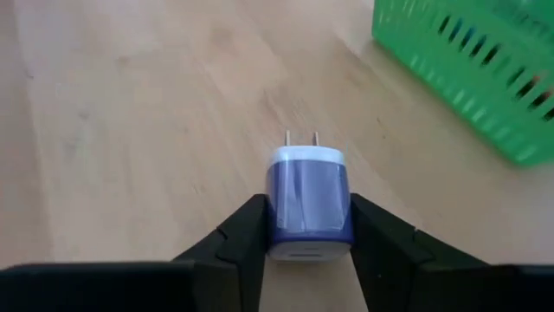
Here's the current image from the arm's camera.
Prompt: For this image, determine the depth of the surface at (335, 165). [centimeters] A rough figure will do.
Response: 9

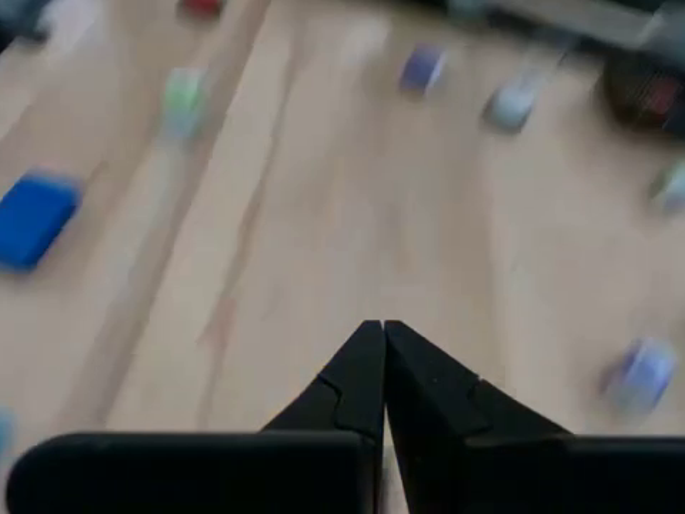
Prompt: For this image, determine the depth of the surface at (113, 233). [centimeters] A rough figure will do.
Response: 30

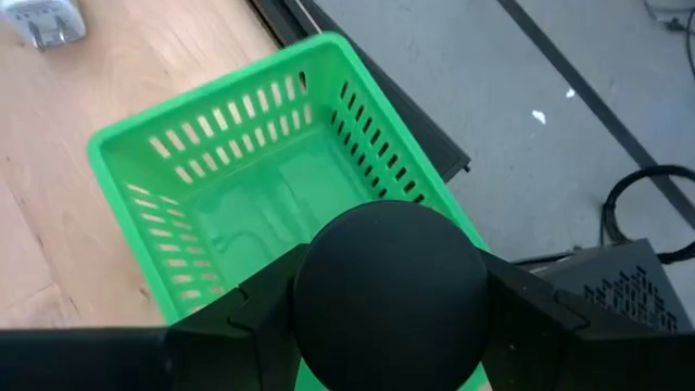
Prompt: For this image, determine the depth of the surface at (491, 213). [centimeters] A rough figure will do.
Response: 109

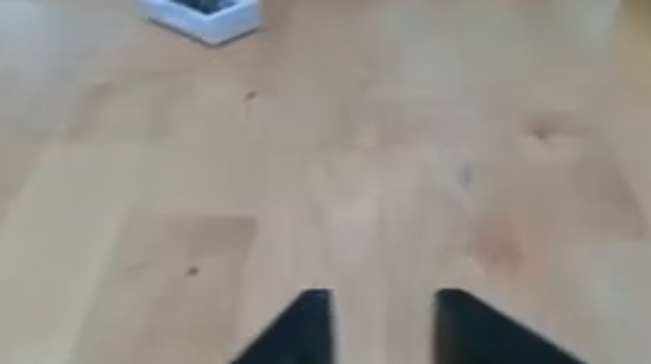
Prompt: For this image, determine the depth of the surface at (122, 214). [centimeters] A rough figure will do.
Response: 29

